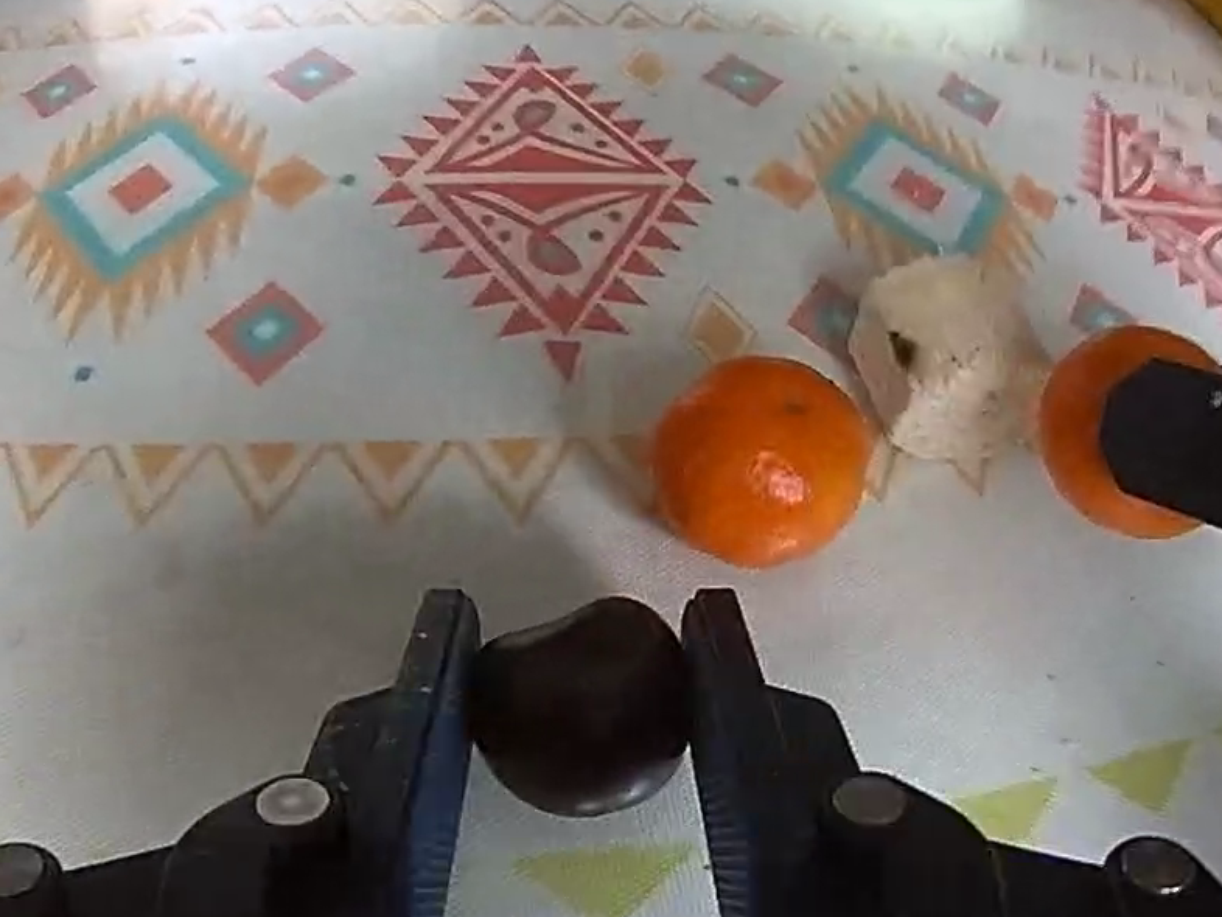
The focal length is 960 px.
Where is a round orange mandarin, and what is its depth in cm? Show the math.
Position in the image: (761, 462)
Endpoints: (694, 547), (826, 378)
Size in pixels = sqrt((826 - 694)**2 + (547 - 378)**2) = 214 px
Physical size ~ 3.2 cm
Depth = focal length * physical size / size in pixels = 960 * 3.2 / 214 = 14.4 cm
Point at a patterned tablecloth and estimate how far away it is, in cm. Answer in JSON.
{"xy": [120, 597], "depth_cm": 13.6}
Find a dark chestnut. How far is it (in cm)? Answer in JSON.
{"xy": [582, 706], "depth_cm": 11.1}
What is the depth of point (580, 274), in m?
0.192
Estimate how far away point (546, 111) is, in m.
0.228
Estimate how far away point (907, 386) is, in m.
0.152
